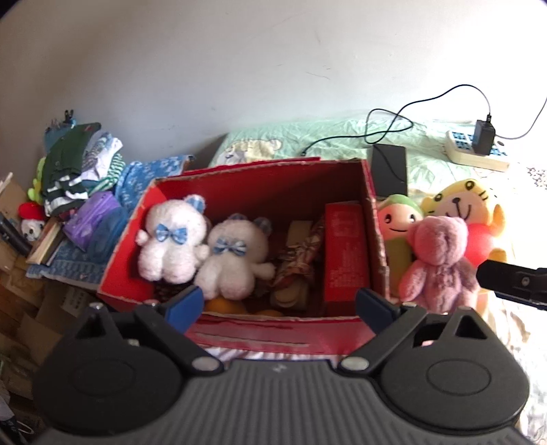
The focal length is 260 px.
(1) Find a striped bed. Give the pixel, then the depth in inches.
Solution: I don't see any striped bed in this image.
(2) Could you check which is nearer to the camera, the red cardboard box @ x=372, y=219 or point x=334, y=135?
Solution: Between the red cardboard box @ x=372, y=219 and point x=334, y=135, the one that comes first in depth is the red cardboard box @ x=372, y=219.
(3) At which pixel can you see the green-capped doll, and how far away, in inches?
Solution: x=398, y=219, 11.5 in
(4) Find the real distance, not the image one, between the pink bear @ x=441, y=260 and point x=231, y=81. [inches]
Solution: The estimated distance from point x=231, y=81 to the pink bear @ x=441, y=260 is 23.3 in.
